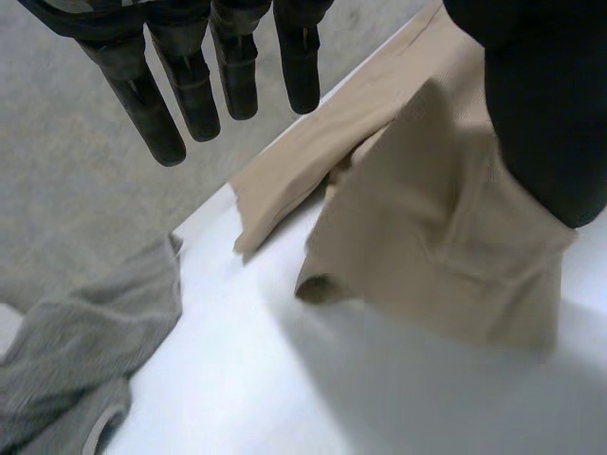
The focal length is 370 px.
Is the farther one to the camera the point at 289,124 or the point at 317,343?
the point at 289,124

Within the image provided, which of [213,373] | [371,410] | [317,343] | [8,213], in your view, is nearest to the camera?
[371,410]

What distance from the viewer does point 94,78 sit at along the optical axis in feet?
1.876

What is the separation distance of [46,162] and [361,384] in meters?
0.615

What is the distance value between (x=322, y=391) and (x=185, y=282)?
0.257 metres

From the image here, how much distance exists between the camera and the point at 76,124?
1.904 feet

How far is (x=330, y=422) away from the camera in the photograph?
0.581 ft

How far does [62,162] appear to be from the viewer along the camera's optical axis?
587 mm

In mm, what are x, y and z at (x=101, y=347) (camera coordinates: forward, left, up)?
(310, 171, -98)

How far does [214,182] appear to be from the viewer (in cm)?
67.5

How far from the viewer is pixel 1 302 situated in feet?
1.968

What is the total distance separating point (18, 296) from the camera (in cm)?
61.5

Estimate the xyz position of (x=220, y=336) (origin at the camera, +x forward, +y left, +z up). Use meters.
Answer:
(0.280, 0.063, -0.080)

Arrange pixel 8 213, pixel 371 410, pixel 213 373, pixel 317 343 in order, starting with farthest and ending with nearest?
pixel 8 213, pixel 213 373, pixel 317 343, pixel 371 410

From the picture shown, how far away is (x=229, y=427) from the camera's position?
0.208 metres

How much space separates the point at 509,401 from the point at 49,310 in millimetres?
345

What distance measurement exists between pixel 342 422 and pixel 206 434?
9.0 cm

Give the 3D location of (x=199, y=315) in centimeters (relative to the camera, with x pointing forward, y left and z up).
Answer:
(32.6, 9.2, -7.4)

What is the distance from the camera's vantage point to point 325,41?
676 millimetres

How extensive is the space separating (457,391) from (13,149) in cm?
67.6

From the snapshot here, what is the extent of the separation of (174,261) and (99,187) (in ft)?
0.875

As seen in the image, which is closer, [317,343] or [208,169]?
[317,343]
